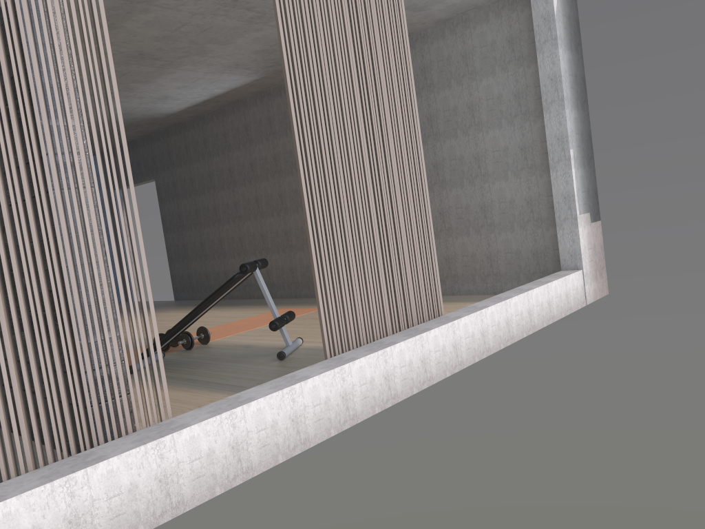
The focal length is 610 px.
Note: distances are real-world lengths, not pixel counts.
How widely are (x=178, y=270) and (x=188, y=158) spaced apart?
188cm

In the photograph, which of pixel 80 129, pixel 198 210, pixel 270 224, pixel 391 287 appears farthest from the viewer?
pixel 198 210

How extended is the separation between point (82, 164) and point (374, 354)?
1.66m

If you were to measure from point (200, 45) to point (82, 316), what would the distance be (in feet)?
13.5

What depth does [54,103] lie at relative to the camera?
2754mm

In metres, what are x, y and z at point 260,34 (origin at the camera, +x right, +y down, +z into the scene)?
(-0.85, -2.13, 5.65)

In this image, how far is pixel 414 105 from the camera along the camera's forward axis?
392cm

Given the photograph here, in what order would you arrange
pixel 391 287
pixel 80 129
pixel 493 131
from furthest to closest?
1. pixel 493 131
2. pixel 391 287
3. pixel 80 129

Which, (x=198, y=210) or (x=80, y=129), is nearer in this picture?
(x=80, y=129)

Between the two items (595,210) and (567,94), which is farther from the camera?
(595,210)

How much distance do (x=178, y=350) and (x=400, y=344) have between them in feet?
9.46

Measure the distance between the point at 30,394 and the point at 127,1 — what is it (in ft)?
11.0

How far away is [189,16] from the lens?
496 cm

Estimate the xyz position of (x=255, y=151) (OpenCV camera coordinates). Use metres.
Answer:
(-1.32, -1.53, 8.31)

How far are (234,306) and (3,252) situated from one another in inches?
243

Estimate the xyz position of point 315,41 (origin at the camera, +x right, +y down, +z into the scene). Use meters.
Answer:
(-0.20, -1.20, 3.28)

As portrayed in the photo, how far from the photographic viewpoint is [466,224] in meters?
6.27

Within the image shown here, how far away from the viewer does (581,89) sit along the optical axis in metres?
5.37

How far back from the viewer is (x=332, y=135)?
11.0 feet

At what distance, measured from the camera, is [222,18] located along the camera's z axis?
5097 millimetres

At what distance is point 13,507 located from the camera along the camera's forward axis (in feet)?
6.24

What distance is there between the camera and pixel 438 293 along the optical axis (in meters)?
3.99

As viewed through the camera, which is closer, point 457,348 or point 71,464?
point 71,464
